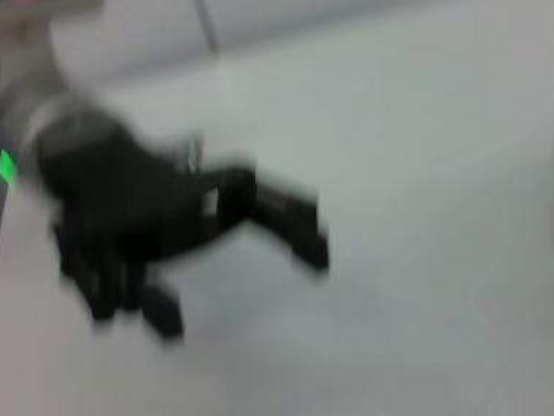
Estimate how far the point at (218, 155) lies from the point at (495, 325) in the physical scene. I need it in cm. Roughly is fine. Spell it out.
thirty-one centimetres
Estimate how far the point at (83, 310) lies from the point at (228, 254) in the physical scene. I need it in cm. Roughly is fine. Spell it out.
ten centimetres
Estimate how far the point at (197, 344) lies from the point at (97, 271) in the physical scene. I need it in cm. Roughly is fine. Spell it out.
thirteen centimetres
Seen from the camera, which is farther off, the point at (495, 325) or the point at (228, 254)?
the point at (228, 254)
